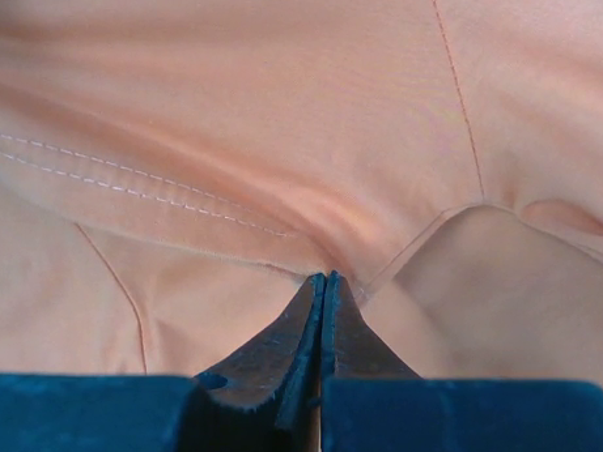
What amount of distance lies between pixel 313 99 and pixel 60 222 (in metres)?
0.121

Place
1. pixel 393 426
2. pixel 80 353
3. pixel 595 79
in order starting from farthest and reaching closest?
1. pixel 80 353
2. pixel 595 79
3. pixel 393 426

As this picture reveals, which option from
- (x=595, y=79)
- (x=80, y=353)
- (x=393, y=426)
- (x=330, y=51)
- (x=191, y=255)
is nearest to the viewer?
(x=393, y=426)

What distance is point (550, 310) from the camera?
17.3cm

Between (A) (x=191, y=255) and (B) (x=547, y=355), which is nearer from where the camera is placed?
(B) (x=547, y=355)

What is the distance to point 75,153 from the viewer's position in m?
0.187

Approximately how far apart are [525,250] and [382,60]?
8.0cm

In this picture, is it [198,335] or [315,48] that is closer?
[315,48]

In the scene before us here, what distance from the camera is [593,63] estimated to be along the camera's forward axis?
14.8cm

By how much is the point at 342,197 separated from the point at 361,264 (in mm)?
23

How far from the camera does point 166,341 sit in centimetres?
22.3

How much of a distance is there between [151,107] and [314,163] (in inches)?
2.47

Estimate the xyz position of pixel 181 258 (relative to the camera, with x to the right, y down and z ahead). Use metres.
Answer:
(-0.048, 0.013, 0.210)

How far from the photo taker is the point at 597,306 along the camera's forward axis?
0.549 feet

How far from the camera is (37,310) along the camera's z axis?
24.0 centimetres

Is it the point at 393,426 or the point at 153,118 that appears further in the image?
the point at 153,118

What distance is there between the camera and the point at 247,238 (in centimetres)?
18.2

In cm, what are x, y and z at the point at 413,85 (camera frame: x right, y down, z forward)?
(3.7, -4.6, 16.5)

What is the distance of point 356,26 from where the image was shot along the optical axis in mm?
165

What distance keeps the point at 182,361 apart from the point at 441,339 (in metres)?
0.109

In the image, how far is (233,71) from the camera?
179mm

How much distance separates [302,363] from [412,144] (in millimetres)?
104

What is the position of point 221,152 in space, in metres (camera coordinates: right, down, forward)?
(-0.028, -0.026, 0.183)
